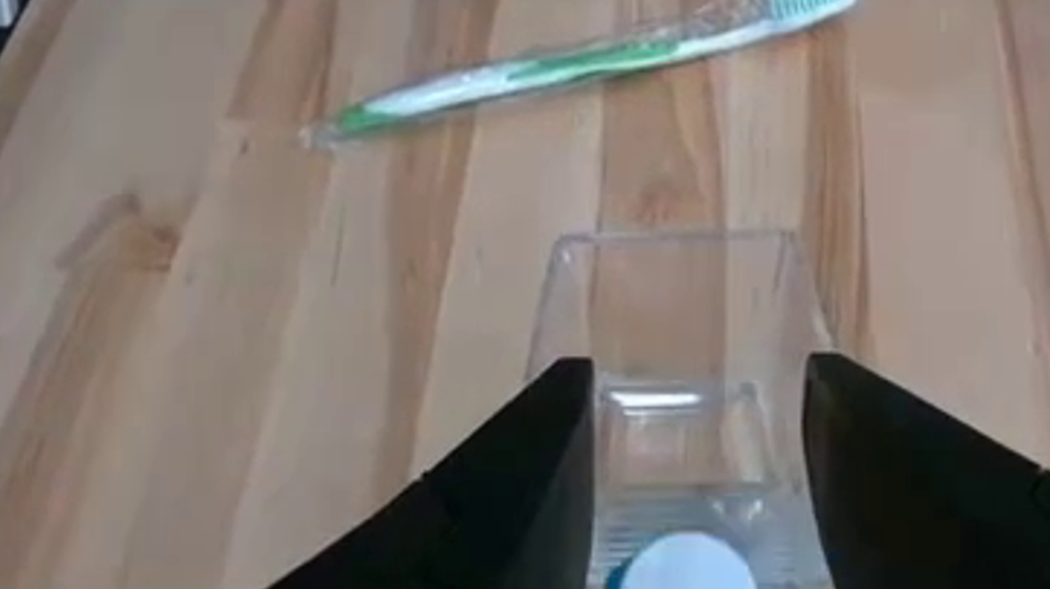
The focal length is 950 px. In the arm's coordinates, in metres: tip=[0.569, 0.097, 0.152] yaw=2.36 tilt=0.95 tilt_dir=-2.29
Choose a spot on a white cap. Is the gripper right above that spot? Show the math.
White cap: pixel (685, 584)
Going straight down, the gripper lands at: (722, 545)
Gap right in the picture: about -0.006 m
Gap up in the picture: about -0.006 m
Picture right, in the arm's axes = (cos(yaw), sin(yaw)) = (cos(2.36), sin(2.36)) = (-0.710, 0.704)
Picture up, in the arm's axes = (-sin(yaw), cos(yaw)) = (-0.704, -0.710)
Move = gap right * picture right + gap up * picture up = -0.006 * (-0.710, 0.704) + (-0.006) * (-0.704, -0.710) = (0.008, 0.000) m
Goal = tip + move = (0.569, 0.097) + (0.008, 0.000) = (0.577, 0.097) m
Length of the move = sqrt(0.008^2 + 0.000^2) = 0.008 m
Lined up (within 0.02 m)? 0.008 < 0.02, so yes
